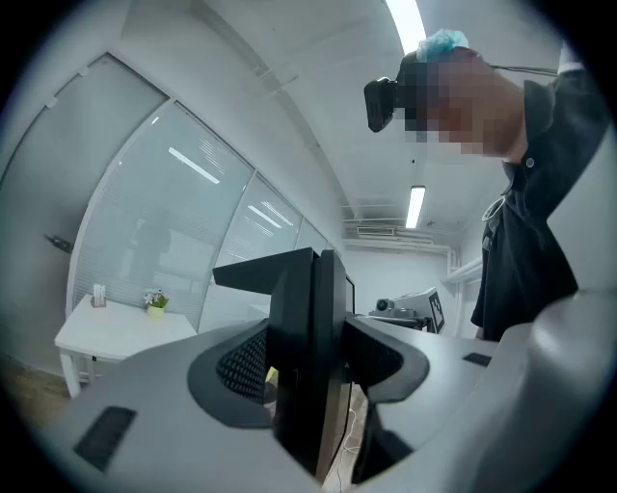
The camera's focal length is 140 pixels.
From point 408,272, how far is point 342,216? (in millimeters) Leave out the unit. 2218
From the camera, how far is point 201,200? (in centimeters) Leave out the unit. 106.4
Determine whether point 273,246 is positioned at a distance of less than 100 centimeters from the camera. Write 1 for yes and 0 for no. 0
